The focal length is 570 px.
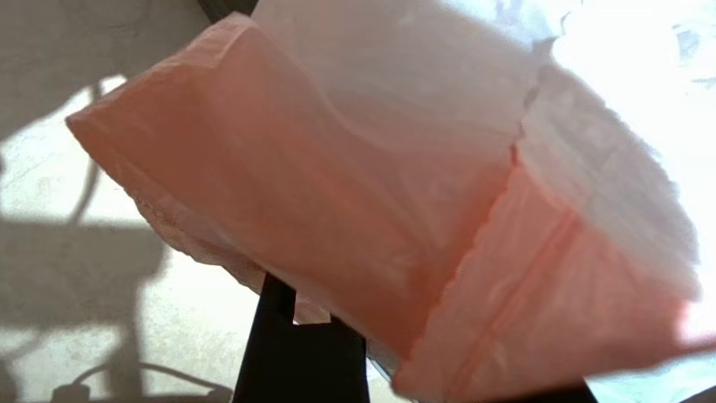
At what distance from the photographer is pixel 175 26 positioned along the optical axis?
349mm

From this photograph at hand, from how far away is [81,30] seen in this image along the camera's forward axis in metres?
0.328

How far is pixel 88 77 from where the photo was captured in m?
0.342

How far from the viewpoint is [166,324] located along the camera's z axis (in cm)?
44.9

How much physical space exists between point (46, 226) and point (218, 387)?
0.215 meters

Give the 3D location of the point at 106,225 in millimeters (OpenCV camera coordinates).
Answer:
(-180, 17, 392)

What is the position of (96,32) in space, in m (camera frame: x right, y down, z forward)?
(-0.161, -0.104, 0.332)

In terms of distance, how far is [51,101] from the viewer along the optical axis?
13.36 inches

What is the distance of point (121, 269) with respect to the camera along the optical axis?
0.412 metres

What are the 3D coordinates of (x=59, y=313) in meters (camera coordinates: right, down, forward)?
(-0.223, 0.083, 0.409)

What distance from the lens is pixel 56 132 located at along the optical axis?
1.147 ft

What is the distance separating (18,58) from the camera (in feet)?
1.053

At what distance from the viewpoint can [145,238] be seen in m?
0.408
